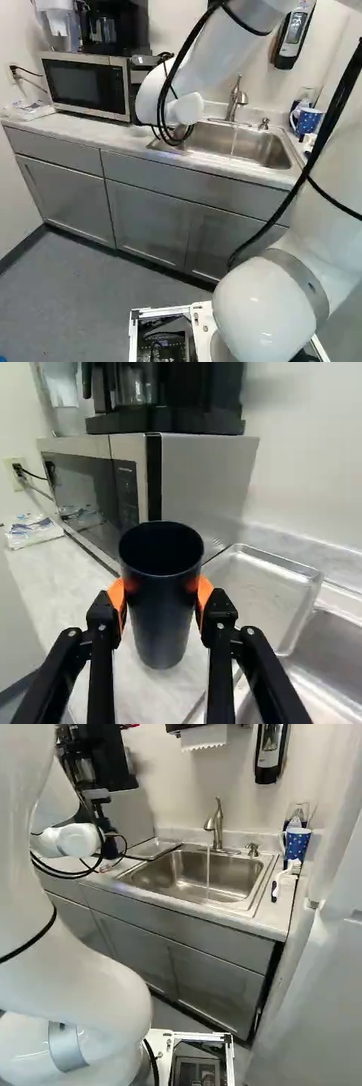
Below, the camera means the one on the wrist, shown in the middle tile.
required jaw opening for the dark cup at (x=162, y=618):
60 millimeters
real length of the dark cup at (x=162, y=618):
173 millimeters
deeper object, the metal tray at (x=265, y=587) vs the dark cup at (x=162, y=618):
the metal tray
